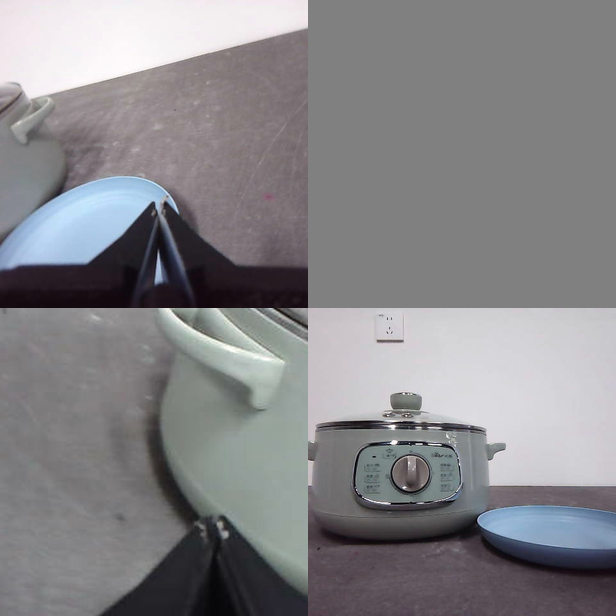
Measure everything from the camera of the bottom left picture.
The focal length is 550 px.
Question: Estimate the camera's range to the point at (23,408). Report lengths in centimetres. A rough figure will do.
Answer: 37 centimetres.

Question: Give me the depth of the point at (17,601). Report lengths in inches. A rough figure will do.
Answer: 10 inches.

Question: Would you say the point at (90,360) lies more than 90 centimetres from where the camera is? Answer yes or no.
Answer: No.

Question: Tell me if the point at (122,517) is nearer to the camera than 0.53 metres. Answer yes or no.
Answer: Yes.

